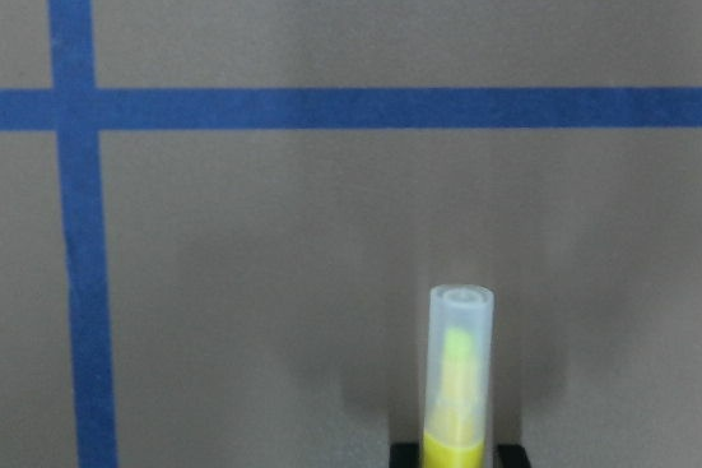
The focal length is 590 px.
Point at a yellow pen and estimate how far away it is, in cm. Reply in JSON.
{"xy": [460, 334], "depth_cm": 14.2}
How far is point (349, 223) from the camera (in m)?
0.148
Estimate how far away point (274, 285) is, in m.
0.149
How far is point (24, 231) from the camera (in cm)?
14.5
